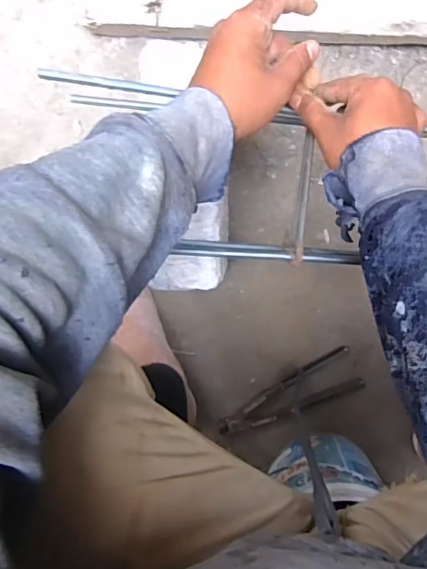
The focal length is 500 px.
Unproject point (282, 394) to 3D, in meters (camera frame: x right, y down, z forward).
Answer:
(0.102, 0.160, 0.704)

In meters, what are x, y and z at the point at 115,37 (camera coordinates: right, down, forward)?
(-0.125, -0.324, 0.674)

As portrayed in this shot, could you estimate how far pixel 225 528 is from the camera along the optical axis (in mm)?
366

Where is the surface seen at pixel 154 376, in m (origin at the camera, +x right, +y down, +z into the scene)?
(-0.071, 0.117, 0.634)

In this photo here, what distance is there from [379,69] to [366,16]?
0.271 feet

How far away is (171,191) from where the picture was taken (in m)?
0.32

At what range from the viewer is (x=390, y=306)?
13.30 inches

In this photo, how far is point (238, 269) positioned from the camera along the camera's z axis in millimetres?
698

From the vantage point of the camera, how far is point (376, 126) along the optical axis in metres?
0.34

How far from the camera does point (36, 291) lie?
0.828 ft

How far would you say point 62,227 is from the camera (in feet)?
0.87

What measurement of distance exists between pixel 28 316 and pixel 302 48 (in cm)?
28.2

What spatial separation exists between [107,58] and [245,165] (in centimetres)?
22.4

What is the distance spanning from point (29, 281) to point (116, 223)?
64 mm

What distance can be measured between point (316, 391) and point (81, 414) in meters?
0.46

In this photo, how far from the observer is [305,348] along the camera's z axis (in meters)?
0.71

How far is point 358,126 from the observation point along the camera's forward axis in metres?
0.35
